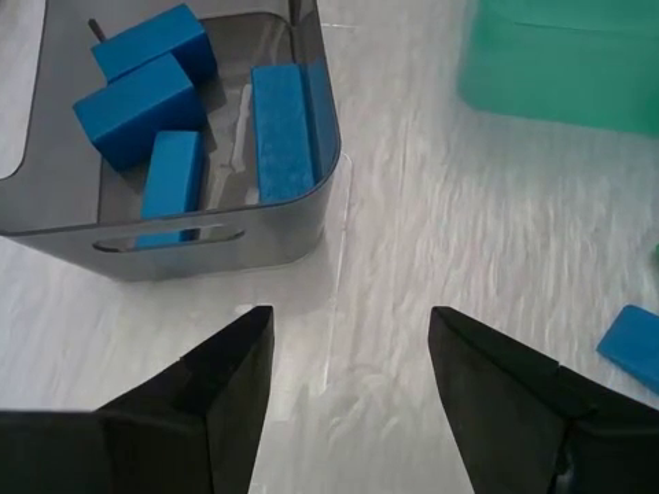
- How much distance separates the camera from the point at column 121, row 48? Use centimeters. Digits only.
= 24.0
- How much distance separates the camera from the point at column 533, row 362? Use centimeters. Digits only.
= 7.6
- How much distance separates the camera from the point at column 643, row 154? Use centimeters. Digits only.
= 25.7
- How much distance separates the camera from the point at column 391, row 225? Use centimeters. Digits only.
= 23.9
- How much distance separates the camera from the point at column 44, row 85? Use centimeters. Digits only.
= 20.7
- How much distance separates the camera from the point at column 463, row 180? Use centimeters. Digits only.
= 25.0
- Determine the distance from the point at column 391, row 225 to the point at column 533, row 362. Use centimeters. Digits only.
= 16.6
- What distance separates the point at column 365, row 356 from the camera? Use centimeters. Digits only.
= 21.3
